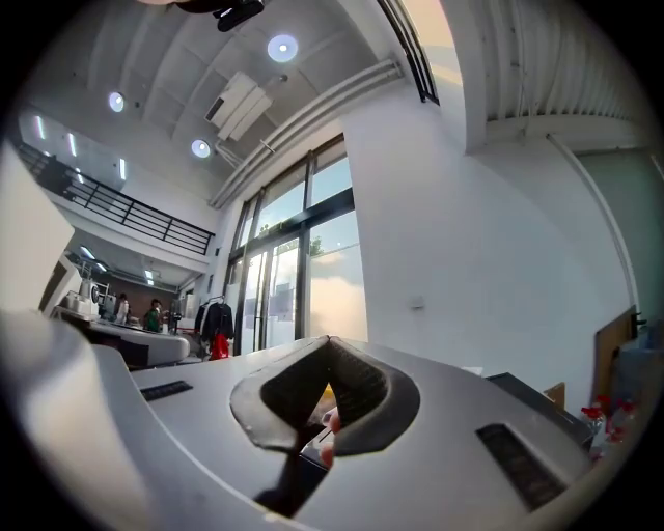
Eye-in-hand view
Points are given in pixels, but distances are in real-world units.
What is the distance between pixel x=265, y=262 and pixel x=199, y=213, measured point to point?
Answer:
12 ft.
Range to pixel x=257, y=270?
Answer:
9 ft.
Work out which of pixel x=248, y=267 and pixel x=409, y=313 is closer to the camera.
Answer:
Pixel x=409, y=313.
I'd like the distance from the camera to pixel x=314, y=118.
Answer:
8 ft.
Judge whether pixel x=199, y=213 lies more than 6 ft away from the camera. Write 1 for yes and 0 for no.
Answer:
1
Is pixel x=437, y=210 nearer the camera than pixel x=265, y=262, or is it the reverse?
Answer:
Pixel x=437, y=210.
